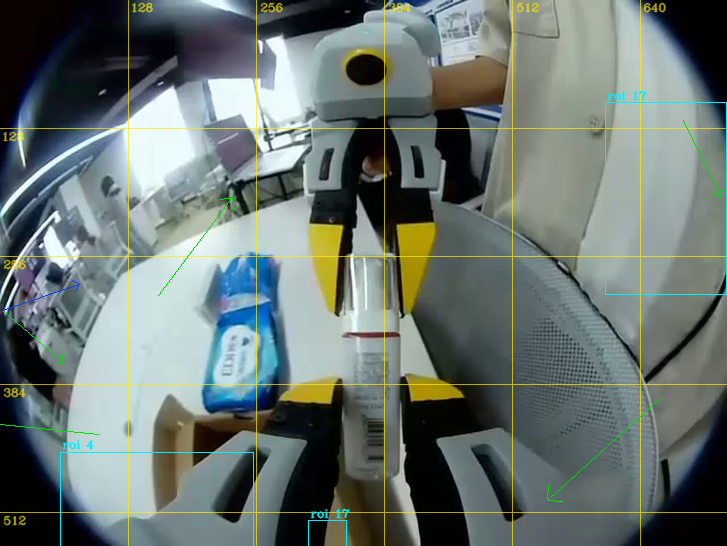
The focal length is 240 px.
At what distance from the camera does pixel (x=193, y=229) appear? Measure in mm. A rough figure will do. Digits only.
2759
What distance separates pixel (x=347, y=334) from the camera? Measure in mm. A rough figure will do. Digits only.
112
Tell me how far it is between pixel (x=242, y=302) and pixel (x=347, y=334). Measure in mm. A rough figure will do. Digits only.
324
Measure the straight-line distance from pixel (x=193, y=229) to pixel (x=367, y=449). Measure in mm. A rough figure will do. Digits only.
3799
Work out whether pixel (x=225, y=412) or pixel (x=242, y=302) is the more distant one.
pixel (x=242, y=302)
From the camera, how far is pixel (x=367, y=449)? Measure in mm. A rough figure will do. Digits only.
90
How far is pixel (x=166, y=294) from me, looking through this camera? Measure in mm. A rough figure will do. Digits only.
479
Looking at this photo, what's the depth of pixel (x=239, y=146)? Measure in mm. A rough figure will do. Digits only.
762
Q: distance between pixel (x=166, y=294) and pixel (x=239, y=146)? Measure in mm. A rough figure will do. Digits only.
633
